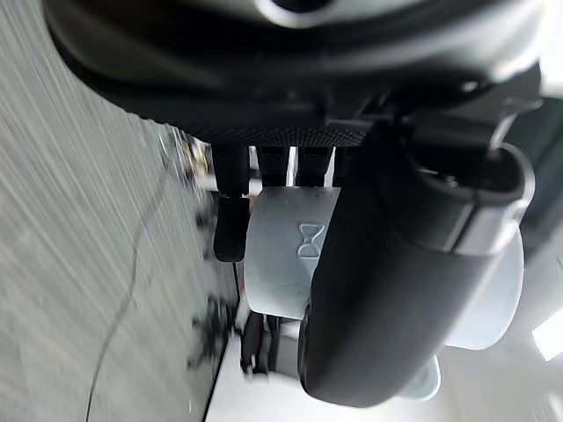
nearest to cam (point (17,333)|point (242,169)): point (242,169)
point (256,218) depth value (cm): 11.7
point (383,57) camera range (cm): 4.0
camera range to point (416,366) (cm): 6.6
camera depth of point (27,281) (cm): 80.2
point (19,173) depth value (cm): 73.6
